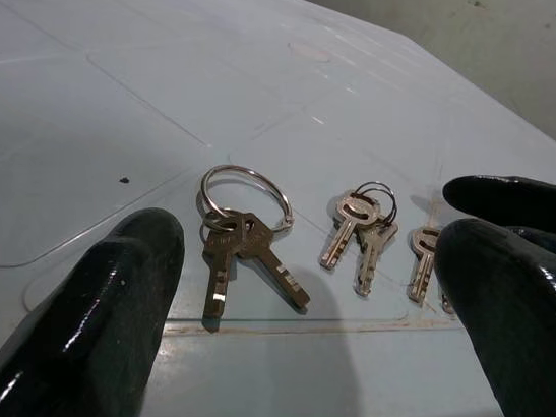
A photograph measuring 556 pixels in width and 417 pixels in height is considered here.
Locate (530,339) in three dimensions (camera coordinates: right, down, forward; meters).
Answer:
(0.043, 0.022, 0.069)

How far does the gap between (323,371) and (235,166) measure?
0.102m

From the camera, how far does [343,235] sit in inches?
7.13

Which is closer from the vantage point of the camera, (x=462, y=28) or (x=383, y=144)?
(x=383, y=144)

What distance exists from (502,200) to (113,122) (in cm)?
20.7

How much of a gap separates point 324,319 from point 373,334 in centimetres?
1.8

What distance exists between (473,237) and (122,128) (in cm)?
15.7

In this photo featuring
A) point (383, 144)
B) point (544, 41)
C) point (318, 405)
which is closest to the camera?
point (318, 405)

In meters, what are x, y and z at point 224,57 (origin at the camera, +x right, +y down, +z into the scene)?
(-0.043, -0.122, 0.328)

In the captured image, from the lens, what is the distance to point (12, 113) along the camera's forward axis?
17.0cm

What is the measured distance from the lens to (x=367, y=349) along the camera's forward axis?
0.137 meters

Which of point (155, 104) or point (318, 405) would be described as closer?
point (318, 405)

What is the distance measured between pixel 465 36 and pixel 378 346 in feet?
3.421

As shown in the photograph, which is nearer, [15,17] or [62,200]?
[62,200]

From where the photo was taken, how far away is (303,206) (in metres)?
0.189

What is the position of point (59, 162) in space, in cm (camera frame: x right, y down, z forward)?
(-8.2, -1.8, 15.5)

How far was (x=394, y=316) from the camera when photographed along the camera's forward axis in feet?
0.505

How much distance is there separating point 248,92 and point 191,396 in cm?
22.0

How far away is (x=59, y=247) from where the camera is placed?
12.6cm

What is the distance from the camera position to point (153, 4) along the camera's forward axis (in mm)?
386

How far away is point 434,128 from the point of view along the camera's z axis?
1.226ft

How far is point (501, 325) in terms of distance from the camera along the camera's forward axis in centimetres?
7.6

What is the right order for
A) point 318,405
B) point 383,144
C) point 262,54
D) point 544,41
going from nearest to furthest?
point 318,405, point 383,144, point 262,54, point 544,41
